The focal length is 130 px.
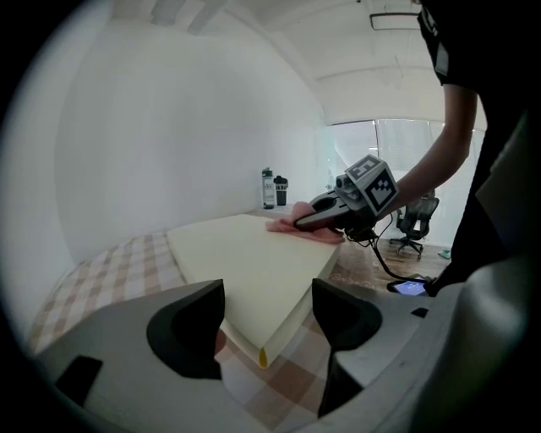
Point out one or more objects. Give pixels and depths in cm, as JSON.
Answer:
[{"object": "board", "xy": [246, 261], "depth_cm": 12.8}, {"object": "cloth", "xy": [291, 227], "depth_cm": 25.5}]

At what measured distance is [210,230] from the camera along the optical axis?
205mm

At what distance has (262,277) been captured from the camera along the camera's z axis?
0.110 meters

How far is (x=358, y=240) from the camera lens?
0.775ft

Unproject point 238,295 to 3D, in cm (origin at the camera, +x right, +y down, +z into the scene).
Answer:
(-2.7, 6.7, 9.5)

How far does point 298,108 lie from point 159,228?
1633mm

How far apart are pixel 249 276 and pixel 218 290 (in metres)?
0.044

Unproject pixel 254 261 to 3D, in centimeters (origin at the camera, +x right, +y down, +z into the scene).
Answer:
(-1.7, 4.8, 12.7)

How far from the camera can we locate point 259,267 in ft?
0.396

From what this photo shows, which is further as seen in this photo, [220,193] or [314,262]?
[220,193]

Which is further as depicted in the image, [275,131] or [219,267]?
[275,131]

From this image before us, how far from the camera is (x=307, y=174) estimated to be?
4.645 ft

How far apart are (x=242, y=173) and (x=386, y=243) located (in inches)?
119.17

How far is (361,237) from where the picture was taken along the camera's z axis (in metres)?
0.229

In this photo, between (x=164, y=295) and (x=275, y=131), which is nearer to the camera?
(x=164, y=295)

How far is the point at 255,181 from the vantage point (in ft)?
2.676

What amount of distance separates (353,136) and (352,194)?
349.5 cm

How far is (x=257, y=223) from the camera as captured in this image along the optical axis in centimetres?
23.8
